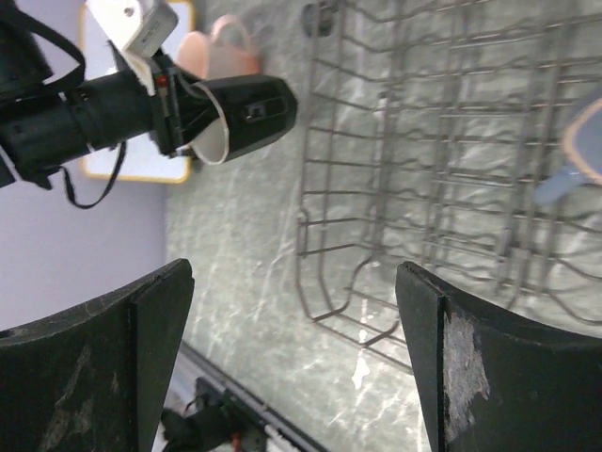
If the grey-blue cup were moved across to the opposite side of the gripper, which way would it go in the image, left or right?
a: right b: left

b: left

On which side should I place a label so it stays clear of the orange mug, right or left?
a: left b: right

b: right

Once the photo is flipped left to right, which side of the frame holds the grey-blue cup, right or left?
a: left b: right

a: left

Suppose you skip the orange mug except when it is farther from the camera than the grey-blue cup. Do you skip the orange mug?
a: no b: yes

a: no

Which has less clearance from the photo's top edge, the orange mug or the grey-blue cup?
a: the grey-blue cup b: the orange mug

b: the orange mug

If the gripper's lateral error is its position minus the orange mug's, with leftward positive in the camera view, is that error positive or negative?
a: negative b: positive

a: negative

